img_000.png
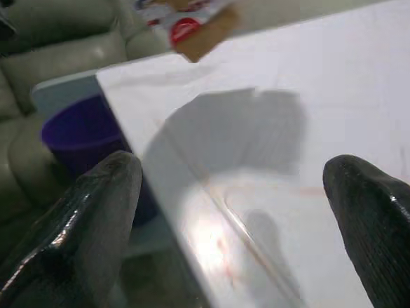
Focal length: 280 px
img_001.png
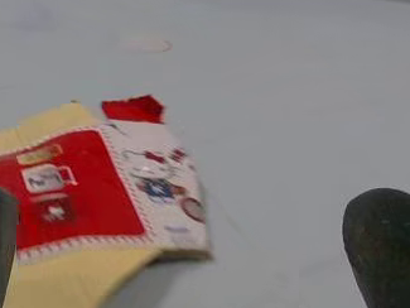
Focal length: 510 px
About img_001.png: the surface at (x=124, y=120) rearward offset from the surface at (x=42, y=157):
4 centimeters
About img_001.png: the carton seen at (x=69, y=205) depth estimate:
21 centimeters
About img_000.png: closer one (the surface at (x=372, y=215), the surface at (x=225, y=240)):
the surface at (x=372, y=215)
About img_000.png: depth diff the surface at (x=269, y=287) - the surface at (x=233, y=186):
-6 centimeters
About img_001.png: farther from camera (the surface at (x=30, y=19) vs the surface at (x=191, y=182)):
the surface at (x=30, y=19)
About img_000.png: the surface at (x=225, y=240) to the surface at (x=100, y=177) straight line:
10 centimeters
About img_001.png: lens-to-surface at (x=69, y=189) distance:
21 centimeters
